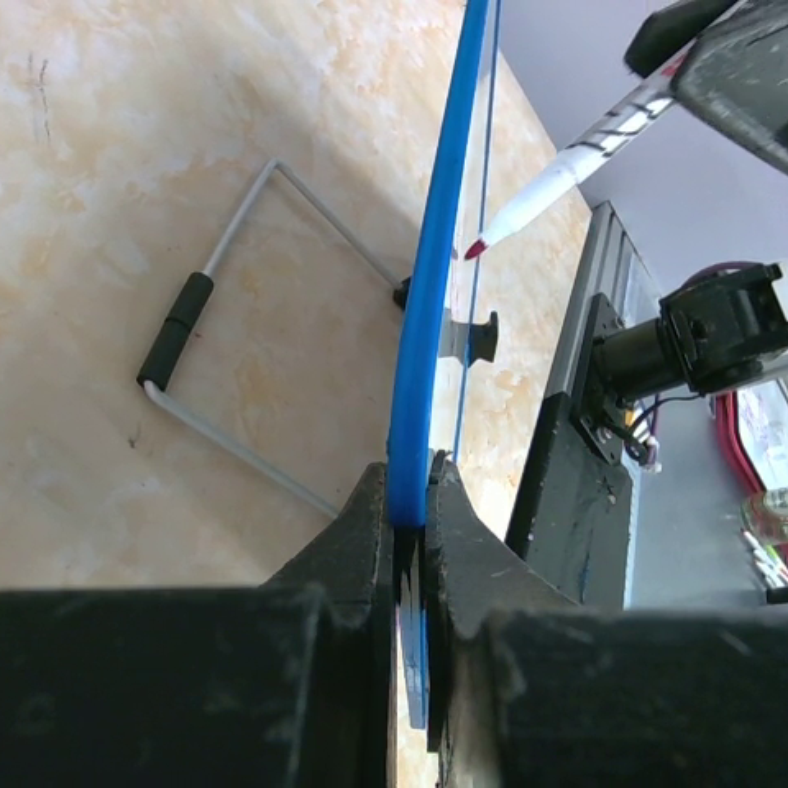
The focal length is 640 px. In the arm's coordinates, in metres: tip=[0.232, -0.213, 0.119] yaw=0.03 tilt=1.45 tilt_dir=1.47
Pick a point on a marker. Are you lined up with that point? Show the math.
Marker: at (641, 107)
Where the gripper would land if lowered vertically: (170, 564)
Gap right in the picture ≈ 0.016 m
Gap up in the picture ≈ 0.088 m
Picture right, in the arm's axes = (cos(yaw), sin(yaw)) = (cos(0.03), sin(0.03)) = (1.000, 0.030)
Picture up, in the arm's axes = (-sin(yaw), cos(yaw)) = (-0.030, 1.000)
Move = gap right × picture right + gap up × picture up = 0.016 × (1.000, 0.030) + 0.088 × (-0.030, 1.000) = (0.013, 0.088) m
Target = tip + move = (0.232, -0.213) + (0.013, 0.088) = (0.245, -0.125) m
Length of the move = √(0.013² + 0.088²) = 0.089 m
Lined up (within 0.02 m)? 0.089 ≥ 0.02, so no
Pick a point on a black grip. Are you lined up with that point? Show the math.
Black grip: at (189, 304)
Where the gripper would land if lowered vertically: (170, 564)
Gap right in the picture ≈ -0.015 m (measured in the arm's xy plane; from this camera angle, the point appears right of the landing spot)
Gap up in the picture ≈ 0.097 m
Picture right, in the arm's axes = (cos(yaw), sin(yaw)) = (cos(0.03), sin(0.03)) = (1.000, 0.030)
Picture up, in the arm's axes = (-sin(yaw), cos(yaw)) = (-0.030, 1.000)
Move = gap right × picture right + gap up × picture up = -0.015 × (1.000, 0.030) + 0.097 × (-0.030, 1.000) = (-0.018, 0.097) m
Target = tip + move = (0.232, -0.213) + (-0.018, 0.097) = (0.214, -0.116) m
Length of the move = √((-0.018)² + 0.097²) = 0.099 m
Lined up (within 0.02 m)? 0.099 ≥ 0.02, so no
